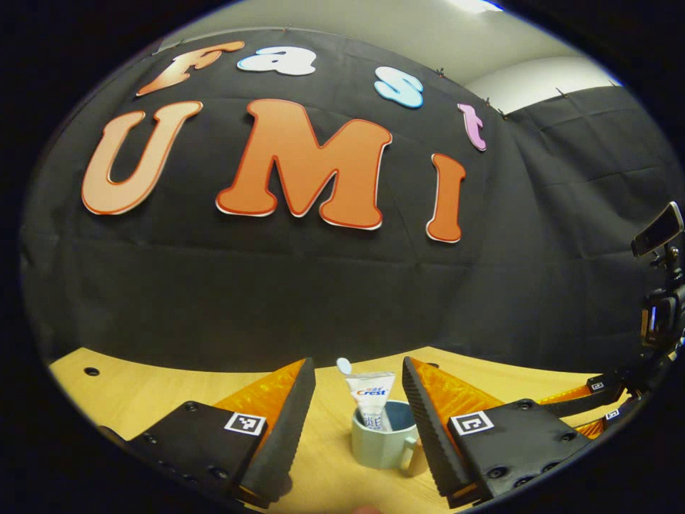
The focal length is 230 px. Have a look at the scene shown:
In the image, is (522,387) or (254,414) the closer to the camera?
(254,414)

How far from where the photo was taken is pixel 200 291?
1.269ft

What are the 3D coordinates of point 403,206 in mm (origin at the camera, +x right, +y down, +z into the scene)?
(164, -157, 593)

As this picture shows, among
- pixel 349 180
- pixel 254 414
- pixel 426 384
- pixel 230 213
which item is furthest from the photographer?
pixel 349 180

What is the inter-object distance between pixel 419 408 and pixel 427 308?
2.005ft

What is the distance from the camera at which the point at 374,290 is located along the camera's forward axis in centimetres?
56.6

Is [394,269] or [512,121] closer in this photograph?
[394,269]

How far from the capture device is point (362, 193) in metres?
0.532

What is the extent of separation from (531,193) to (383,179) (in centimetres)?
91.1

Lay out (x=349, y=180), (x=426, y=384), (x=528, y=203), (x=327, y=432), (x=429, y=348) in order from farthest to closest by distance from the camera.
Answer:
(x=528, y=203) > (x=429, y=348) > (x=349, y=180) > (x=327, y=432) > (x=426, y=384)

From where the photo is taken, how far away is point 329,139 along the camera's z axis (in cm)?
48.7

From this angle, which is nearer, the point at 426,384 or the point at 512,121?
the point at 426,384

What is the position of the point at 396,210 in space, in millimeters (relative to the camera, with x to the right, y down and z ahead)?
(142, -142, 585)

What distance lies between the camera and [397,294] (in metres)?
0.592

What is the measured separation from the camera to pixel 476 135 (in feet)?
2.436

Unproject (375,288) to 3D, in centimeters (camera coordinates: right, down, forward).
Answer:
(8.3, 8.9, 56.5)

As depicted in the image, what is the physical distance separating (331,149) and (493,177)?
0.753m

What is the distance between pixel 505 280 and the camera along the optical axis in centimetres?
74.4

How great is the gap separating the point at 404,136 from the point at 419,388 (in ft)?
2.329

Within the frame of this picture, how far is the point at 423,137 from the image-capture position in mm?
619

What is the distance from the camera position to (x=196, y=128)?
345 mm

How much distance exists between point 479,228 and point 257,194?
764 mm

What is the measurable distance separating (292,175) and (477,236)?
27.24 inches
